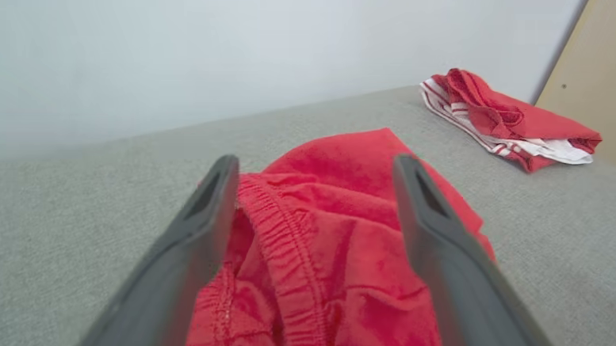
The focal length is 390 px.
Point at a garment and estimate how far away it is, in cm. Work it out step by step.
Position in the image: (520, 131)
Endpoints: (420, 85), (587, 163)
Size in pixels = √((587 − 420)² + (163 − 85)²) = 184 px
Real size ≈ 20.0 cm
Distance = focal length × real size / size in pixels = 390 × 20.0 / 184 = 42.4 cm
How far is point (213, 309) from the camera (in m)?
0.156
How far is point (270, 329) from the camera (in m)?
0.150
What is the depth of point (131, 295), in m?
0.066
